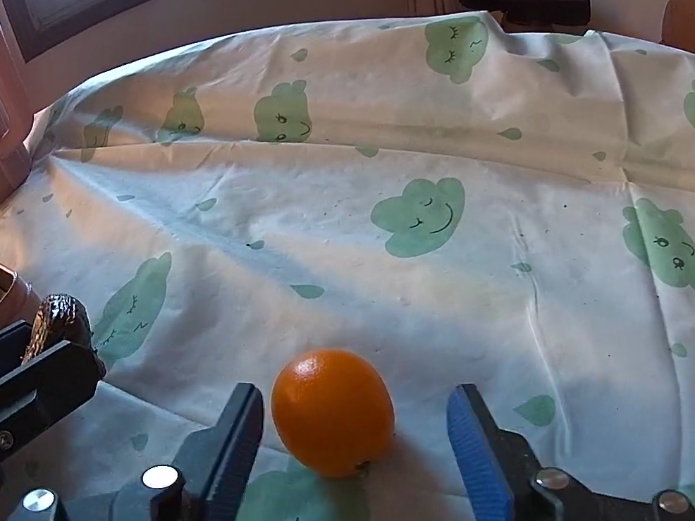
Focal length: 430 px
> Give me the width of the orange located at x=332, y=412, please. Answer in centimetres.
3.4 cm
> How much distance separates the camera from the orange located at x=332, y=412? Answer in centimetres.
11.3 cm
